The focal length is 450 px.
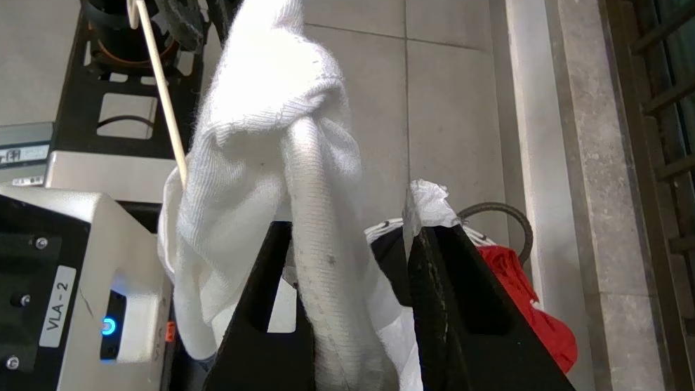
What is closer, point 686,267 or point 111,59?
point 111,59

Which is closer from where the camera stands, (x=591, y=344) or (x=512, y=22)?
(x=591, y=344)

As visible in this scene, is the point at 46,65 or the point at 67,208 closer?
the point at 67,208

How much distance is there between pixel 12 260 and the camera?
8.81 inches

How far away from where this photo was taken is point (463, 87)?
122.4 cm

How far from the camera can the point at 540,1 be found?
3.602ft

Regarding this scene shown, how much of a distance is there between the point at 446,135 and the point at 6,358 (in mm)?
1063

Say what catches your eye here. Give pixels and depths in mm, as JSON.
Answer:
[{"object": "tiled floor", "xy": [357, 69], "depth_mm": 1181}]

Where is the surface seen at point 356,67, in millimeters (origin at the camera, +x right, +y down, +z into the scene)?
(22, -327, 1181)

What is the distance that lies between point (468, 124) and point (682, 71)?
45.4 centimetres

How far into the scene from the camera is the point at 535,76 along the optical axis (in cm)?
108.5

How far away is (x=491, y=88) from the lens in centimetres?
124.0

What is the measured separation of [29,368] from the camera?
0.699 feet

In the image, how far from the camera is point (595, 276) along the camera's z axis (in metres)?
0.797

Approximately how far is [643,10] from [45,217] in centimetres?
108.2

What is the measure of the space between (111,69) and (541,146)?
87.3cm

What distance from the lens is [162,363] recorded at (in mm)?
451

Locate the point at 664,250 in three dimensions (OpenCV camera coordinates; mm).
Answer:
(526, 93, 776)
